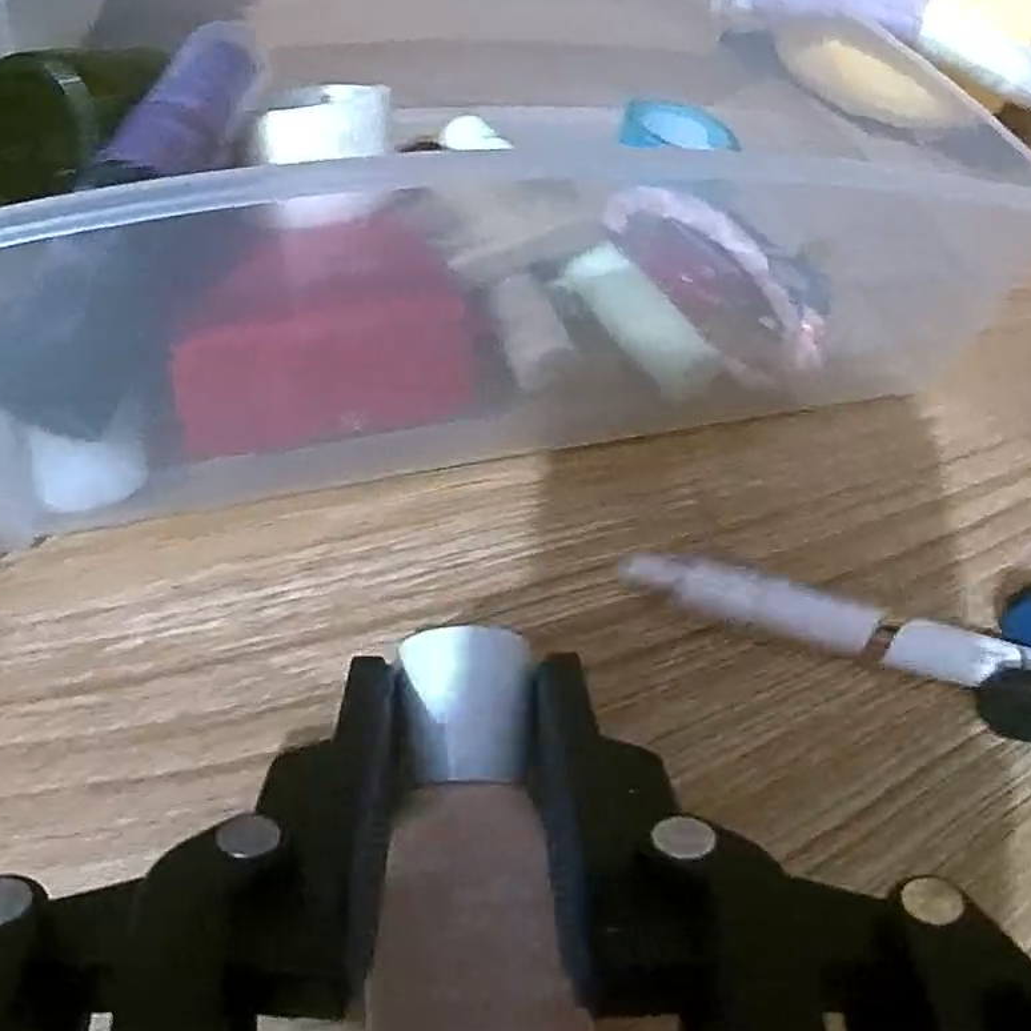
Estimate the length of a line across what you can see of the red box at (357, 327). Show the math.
Physical size ≈ 4.7 cm
Endpoints: (172, 357), (470, 309)
Apparent size = √((470 - 172)² + (357 - 309)²) = 302 px
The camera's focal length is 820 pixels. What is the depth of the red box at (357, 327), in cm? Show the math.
Depth = focal length · physical size / apparent size = 820 · 4.7 / 302 = 12.8 cm
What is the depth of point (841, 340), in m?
0.172
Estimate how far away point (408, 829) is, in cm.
10.2
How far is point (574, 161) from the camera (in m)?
0.109
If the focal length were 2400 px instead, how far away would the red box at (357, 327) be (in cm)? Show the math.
Depth = focal length · physical size / apparent size = 2400 · 4.7 / 302 = 37.4 cm
